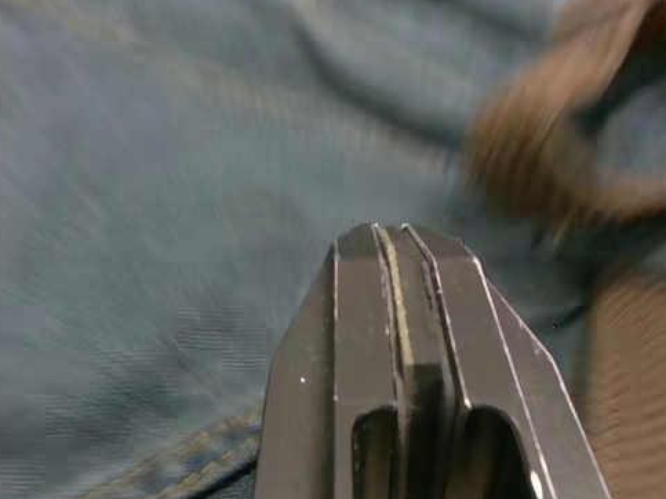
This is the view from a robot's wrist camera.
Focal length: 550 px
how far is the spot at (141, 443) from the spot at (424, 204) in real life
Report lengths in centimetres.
10.9

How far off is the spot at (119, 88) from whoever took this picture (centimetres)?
18.3

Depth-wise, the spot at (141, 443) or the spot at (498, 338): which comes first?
spot at (498, 338)

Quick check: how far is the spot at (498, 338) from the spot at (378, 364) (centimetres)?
1.5

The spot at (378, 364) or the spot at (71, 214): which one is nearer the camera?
spot at (378, 364)

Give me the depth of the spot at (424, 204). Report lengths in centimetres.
18.0

